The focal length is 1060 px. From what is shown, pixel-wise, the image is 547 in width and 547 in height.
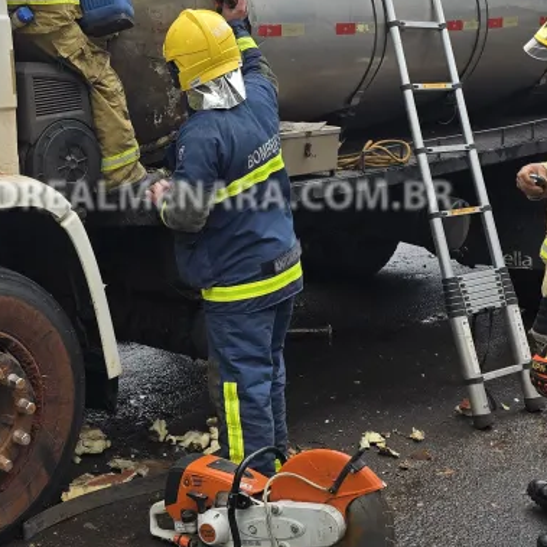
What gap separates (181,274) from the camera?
3908 millimetres

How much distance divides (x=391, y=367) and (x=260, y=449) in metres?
2.45

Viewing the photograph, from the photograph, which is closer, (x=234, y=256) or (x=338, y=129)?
(x=234, y=256)

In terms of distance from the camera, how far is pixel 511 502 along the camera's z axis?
4303 millimetres

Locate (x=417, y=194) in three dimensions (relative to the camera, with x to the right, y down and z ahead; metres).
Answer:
(0.72, -0.41, 5.44)

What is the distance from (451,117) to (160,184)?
116 inches

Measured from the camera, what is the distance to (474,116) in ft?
21.4

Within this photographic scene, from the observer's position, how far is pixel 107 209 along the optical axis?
159 inches

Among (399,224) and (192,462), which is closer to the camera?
(192,462)

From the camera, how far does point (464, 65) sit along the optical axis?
591 centimetres

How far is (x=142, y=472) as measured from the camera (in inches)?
172

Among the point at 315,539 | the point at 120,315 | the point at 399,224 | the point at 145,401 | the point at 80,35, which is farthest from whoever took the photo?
the point at 399,224

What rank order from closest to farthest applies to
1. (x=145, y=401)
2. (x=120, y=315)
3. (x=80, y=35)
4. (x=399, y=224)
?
1. (x=80, y=35)
2. (x=120, y=315)
3. (x=145, y=401)
4. (x=399, y=224)

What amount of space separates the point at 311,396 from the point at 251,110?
2.13 meters

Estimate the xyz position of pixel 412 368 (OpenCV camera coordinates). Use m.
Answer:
(0.75, 0.52, 5.99)

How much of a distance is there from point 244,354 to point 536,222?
12.0ft

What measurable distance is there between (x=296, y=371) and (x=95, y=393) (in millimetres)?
1970

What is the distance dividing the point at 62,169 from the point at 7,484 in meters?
1.15

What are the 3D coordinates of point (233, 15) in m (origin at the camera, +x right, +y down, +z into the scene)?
(-0.17, -1.07, 4.34)

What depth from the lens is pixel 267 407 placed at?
3.84 metres

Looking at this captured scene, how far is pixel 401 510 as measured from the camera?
420cm

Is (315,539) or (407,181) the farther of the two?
(407,181)

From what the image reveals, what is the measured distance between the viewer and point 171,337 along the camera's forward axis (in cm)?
466
